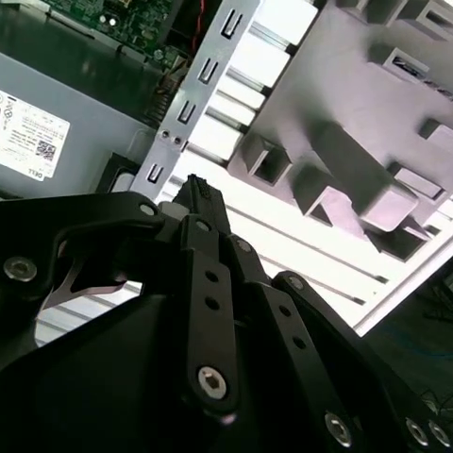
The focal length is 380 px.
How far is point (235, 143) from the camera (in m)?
0.367
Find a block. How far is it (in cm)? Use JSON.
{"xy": [383, 202], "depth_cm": 23.3}
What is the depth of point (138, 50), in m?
0.316
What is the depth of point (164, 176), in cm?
20.5
